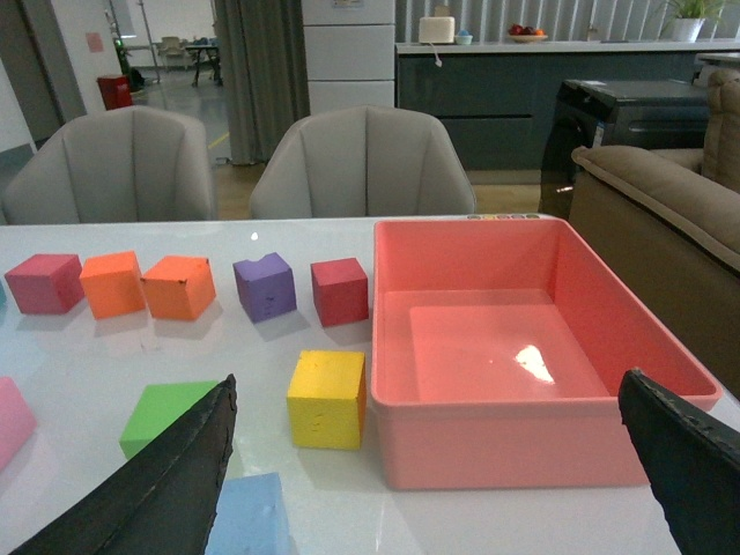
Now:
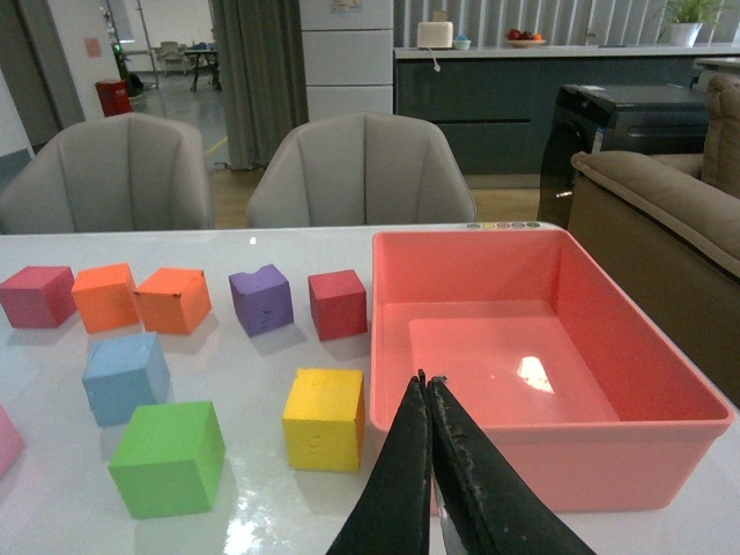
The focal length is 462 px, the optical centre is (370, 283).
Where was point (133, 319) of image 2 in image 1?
[140, 305]
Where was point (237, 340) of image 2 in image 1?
[241, 326]
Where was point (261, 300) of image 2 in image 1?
[265, 286]
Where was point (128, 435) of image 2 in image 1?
[138, 411]
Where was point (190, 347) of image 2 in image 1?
[195, 332]
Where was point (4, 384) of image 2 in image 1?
[14, 367]
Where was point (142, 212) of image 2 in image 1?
[146, 203]
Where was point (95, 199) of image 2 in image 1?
[99, 191]
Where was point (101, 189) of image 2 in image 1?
[105, 181]
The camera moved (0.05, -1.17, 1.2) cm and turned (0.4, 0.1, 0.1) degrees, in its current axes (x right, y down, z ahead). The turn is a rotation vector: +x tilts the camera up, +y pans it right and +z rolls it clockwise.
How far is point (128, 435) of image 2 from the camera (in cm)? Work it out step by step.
Same point in image 1: (138, 411)
Lens distortion: small
Corrected for the turn = (138, 411) rotated by (-0.4, -0.1, -0.1) degrees = (137, 415)
Parallax in y = 415 - 435 = -20 px
Pixels from centre = 415 - 283 = 132 px
Depth = (focal length * move down - pixels from centre * move ahead) / parallax = (462 * (-1.17) - 132 * 1.2) / (-20) = (-540.54 - 158.4) / (-20) = -698.94 / (-20) = 34.9 cm
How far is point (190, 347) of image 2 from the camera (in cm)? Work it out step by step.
Same point in image 1: (195, 332)
Lens distortion: small
Corrected for the turn = (195, 332) rotated by (-0.4, -0.1, -0.1) degrees = (194, 336)
Parallax in y = 336 - 347 = -11 px
Pixels from centre = 336 - 283 = 53 px
Depth = (focal length * move down - pixels from centre * move ahead) / parallax = (462 * (-1.17) - 53 * 1.2) / (-11) = (-540.54 - 63.6) / (-11) = -604.14 / (-11) = 54.9 cm
